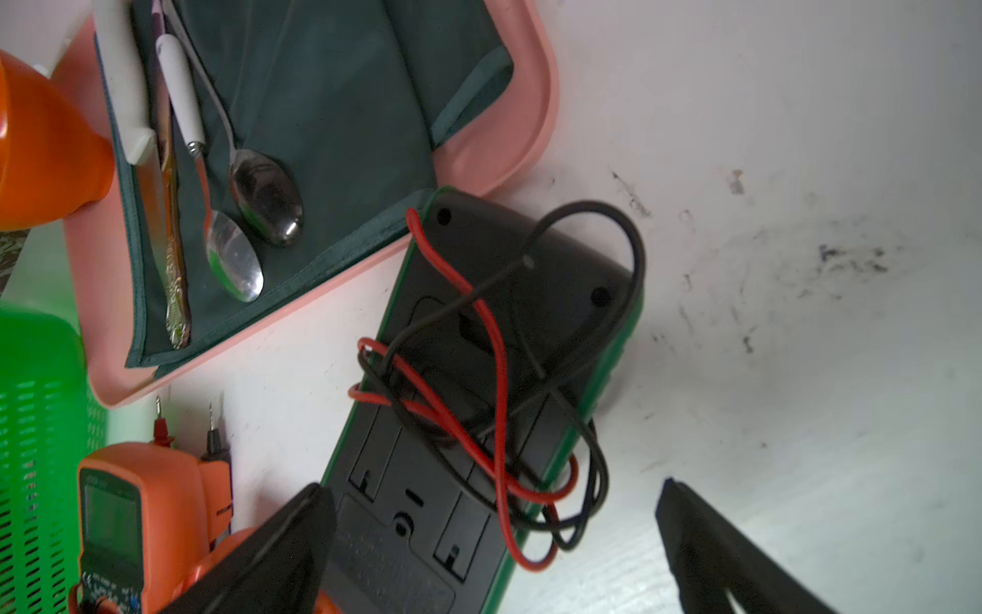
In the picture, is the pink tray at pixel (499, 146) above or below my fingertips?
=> In the picture, the pink tray at pixel (499, 146) is above the fingertips.
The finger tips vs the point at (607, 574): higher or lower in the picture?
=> In the picture, the finger tips appear higher than the point at (607, 574).
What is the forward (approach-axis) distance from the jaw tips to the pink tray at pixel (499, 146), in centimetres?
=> Along the tool axis, the pink tray at pixel (499, 146) sits beyond the tool tip by 9.8 centimetres.
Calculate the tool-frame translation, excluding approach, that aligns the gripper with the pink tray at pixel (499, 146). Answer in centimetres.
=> The alignment correction needed for the pink tray at pixel (499, 146) in the tool frame is 0.1 centimetres right and 7.8 centimetres up.
